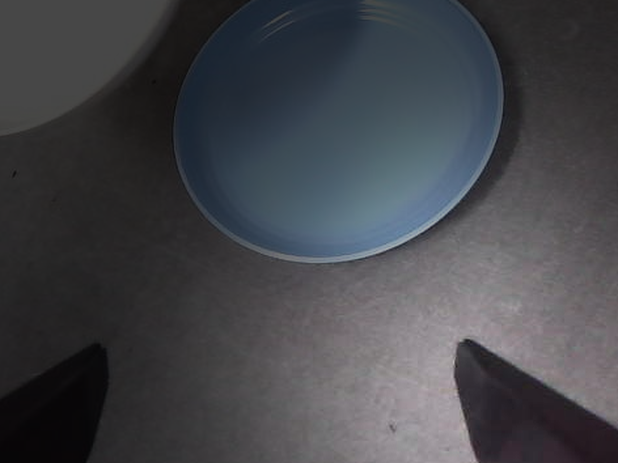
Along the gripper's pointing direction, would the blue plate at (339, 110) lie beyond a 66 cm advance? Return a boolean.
False

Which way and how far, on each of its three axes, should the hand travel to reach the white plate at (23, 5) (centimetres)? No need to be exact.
15 cm to the left, then 6 cm up, then 27 cm forward.

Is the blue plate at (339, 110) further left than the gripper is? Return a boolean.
False

